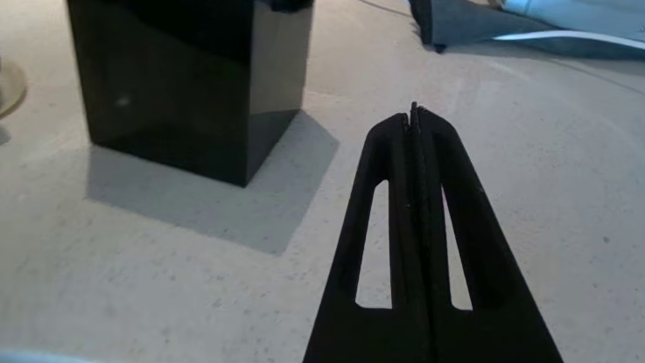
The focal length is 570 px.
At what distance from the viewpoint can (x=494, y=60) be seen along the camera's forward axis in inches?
24.48

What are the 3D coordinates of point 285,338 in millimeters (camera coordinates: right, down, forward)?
(-20, 90, 331)

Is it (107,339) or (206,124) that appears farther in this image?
(206,124)

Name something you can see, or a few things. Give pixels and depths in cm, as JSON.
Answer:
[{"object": "black tissue box", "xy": [187, 37], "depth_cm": 35.6}]

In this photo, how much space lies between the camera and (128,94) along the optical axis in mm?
400

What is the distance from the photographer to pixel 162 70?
0.378 m

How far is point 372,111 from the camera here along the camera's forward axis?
0.519 meters

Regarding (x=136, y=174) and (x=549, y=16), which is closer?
(x=136, y=174)

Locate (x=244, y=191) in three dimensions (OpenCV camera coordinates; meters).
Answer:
(-0.056, 0.007, 0.420)

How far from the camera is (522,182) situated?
0.465 metres

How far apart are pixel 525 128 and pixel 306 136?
0.215 metres

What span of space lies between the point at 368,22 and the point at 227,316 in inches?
16.98

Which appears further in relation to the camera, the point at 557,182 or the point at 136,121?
the point at 557,182

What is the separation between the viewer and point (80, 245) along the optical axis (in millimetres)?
368

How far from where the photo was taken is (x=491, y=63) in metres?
0.618

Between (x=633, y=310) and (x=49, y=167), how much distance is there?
0.424 meters

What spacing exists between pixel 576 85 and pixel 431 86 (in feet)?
0.579

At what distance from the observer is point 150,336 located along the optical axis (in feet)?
1.065
